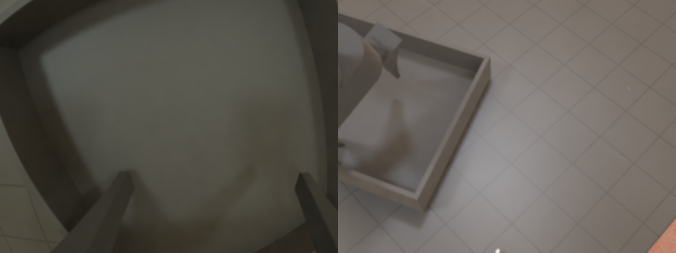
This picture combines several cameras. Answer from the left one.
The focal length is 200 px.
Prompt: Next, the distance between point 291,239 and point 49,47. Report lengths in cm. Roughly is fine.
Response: about 22 centimetres

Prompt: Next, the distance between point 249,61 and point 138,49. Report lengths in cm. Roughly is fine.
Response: about 6 centimetres

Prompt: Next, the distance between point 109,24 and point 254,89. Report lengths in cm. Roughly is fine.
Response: about 9 centimetres

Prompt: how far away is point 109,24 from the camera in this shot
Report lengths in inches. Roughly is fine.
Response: about 4 inches

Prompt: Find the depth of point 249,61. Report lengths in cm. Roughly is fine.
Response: about 10 centimetres

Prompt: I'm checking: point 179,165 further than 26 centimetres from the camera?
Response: no

